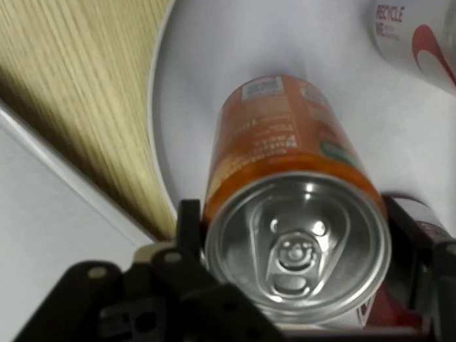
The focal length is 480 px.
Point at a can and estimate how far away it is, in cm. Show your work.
Position in the image: (296, 236)
Edge pixels: (205, 203), (380, 200)
Size in pixels = sqrt((380 - 205)**2 + (203 - 200)**2) = 175 px
Actual size ~ 4.9 cm
Distance = focal length * actual size / size in pixels = 480 * 4.9 / 175 = 13.4 cm
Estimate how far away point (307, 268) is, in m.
0.137
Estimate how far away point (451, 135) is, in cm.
25.1
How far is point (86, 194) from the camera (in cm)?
26.9
